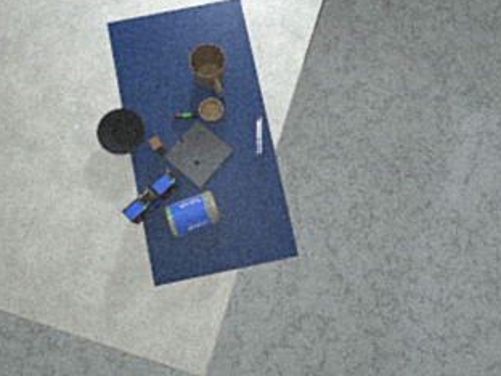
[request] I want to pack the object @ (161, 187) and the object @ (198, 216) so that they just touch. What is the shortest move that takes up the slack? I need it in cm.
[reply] 2.0
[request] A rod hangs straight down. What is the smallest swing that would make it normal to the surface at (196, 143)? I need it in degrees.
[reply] 6
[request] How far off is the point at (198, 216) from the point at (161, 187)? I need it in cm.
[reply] 10.3
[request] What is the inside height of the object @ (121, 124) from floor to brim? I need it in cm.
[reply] 4.1
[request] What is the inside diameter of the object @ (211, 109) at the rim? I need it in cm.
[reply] 4.9
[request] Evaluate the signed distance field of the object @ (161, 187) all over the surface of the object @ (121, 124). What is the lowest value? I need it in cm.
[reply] 9.2
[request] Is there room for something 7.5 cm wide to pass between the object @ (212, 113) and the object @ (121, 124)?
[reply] Yes.
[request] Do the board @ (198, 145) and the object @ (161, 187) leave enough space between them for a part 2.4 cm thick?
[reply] No.
